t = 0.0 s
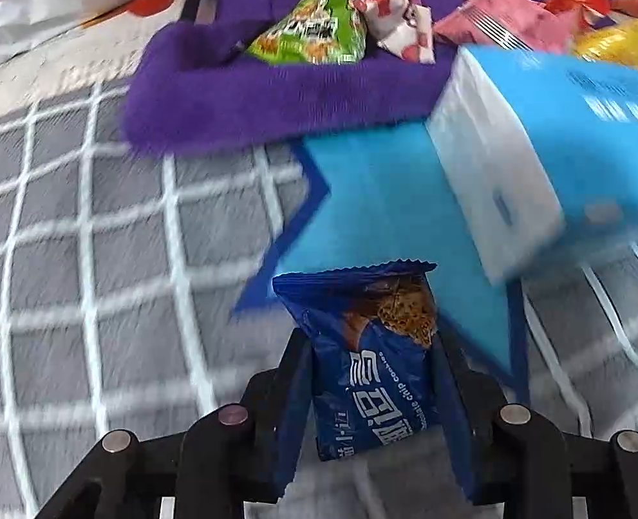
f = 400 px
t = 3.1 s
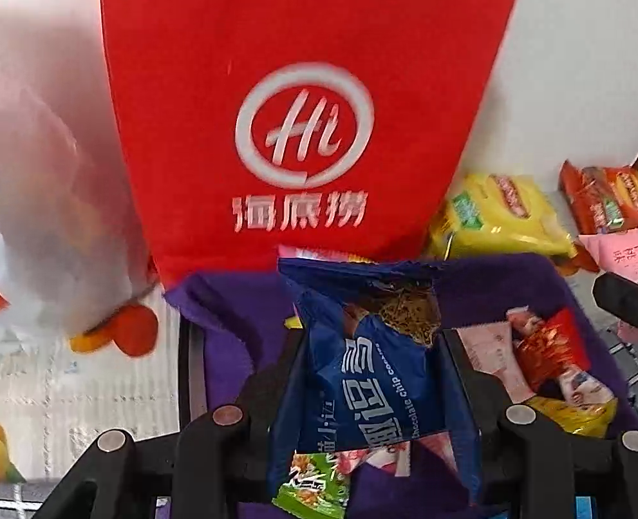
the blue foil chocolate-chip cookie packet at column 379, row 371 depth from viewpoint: 10 centimetres
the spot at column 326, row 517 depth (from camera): 20 centimetres
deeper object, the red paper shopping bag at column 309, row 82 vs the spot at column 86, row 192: the spot at column 86, row 192
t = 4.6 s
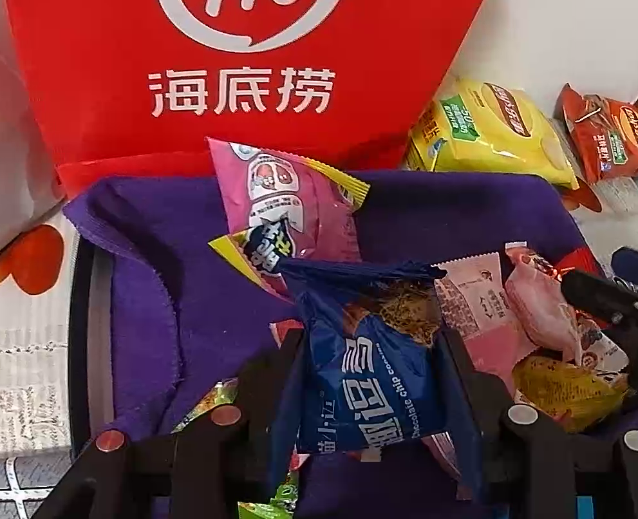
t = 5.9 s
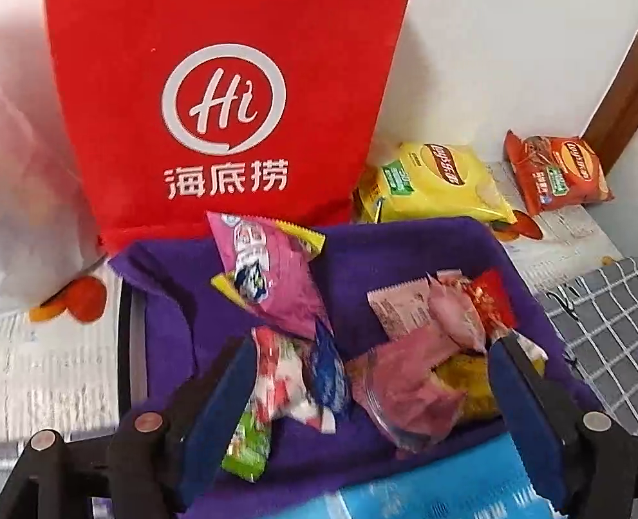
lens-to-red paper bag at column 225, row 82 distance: 23 centimetres
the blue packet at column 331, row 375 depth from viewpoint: 24 centimetres
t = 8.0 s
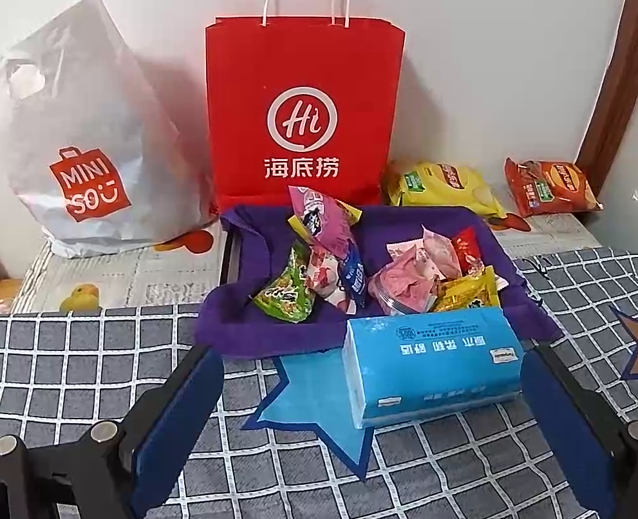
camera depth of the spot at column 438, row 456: 30 centimetres
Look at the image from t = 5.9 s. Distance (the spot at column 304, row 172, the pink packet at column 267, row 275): 9 centimetres
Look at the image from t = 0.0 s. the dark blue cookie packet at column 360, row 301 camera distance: 11 centimetres
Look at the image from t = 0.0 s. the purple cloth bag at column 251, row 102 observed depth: 15 centimetres
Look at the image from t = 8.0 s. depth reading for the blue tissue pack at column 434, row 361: 31 centimetres
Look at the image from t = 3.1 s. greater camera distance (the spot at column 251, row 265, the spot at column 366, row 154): the spot at column 251, row 265
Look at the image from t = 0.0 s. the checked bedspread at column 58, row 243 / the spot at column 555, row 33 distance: 27 centimetres
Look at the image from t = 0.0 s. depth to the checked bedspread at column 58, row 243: 14 centimetres
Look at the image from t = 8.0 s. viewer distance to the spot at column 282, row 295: 40 centimetres
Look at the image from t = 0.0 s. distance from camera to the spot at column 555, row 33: 16 centimetres
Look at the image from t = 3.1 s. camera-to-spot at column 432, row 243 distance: 36 centimetres
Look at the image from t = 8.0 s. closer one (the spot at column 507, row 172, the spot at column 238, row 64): the spot at column 238, row 64
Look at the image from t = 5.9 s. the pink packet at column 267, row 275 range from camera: 27 centimetres
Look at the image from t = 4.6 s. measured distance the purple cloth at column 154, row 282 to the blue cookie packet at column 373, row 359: 14 centimetres
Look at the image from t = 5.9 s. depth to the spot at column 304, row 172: 30 centimetres
